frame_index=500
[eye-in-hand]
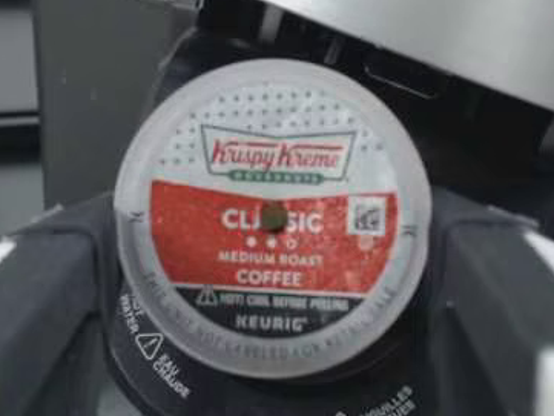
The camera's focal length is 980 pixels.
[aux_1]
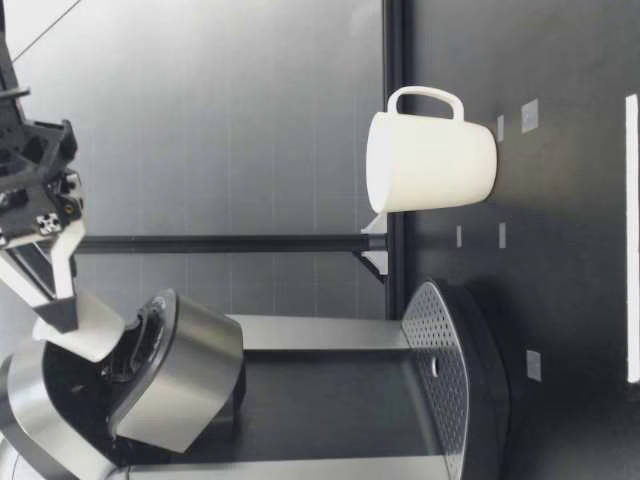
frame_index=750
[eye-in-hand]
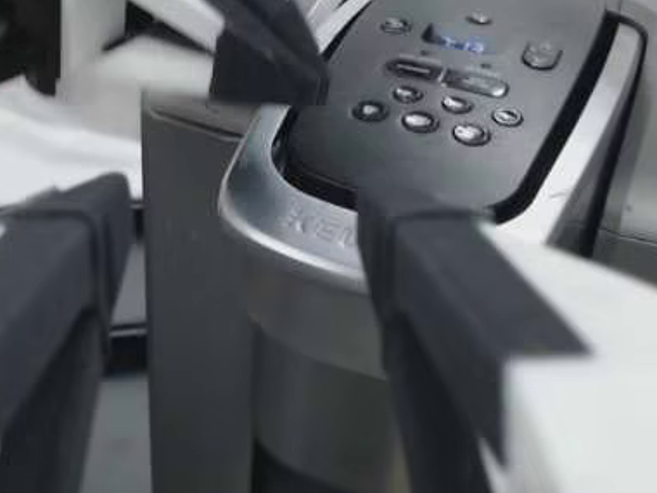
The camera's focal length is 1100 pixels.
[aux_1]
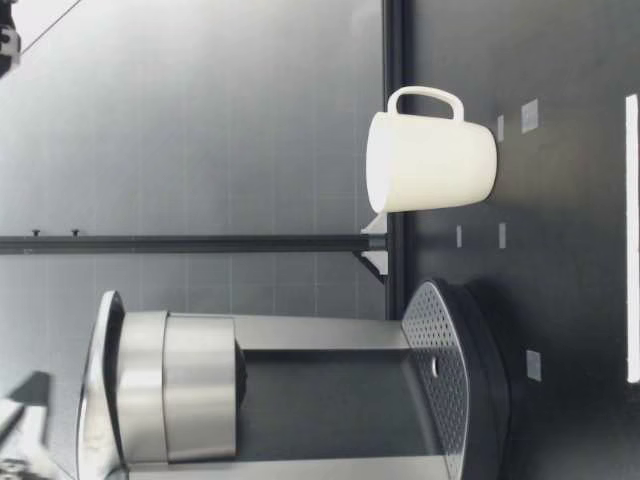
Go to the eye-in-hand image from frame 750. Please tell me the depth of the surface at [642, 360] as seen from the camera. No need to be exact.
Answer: about 7 cm
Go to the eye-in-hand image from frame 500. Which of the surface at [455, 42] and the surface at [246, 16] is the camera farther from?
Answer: the surface at [246, 16]
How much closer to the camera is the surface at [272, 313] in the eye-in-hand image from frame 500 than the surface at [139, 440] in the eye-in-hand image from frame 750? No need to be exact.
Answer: 53 cm
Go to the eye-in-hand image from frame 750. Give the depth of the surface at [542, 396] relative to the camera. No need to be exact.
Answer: about 7 cm
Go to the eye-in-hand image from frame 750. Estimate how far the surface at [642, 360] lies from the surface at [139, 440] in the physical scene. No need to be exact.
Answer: about 61 cm
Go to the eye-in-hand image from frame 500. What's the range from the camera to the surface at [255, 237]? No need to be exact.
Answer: about 12 cm
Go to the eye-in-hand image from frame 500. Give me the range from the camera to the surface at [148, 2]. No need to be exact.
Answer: about 27 cm
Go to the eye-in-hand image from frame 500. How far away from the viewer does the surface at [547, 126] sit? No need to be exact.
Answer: about 21 cm
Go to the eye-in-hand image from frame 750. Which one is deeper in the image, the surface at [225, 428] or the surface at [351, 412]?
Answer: the surface at [225, 428]
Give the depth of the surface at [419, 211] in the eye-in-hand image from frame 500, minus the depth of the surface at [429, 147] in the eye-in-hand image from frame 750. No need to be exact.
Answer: -21 cm
